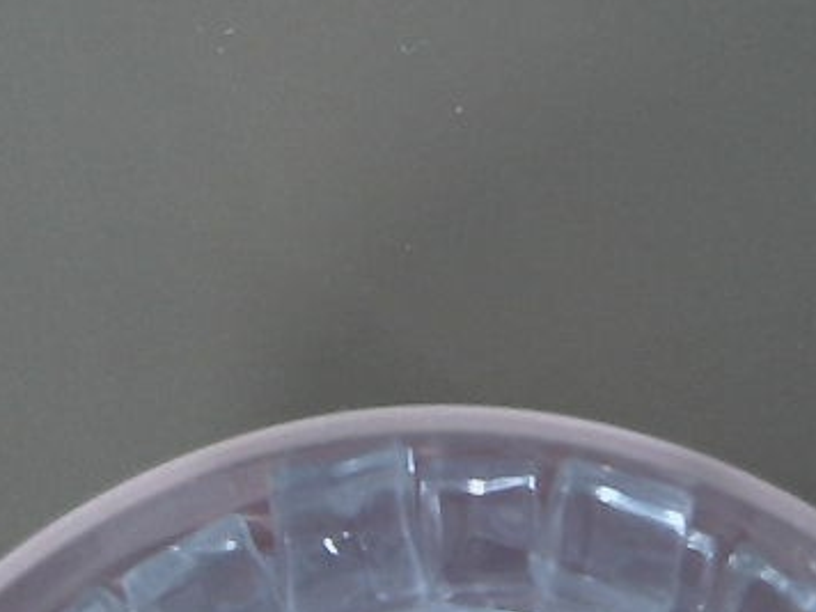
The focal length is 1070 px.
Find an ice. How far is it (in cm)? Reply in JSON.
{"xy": [326, 583], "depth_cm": 17.0}
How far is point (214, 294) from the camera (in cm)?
24.5
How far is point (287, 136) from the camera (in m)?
0.251
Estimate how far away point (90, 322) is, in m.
0.245
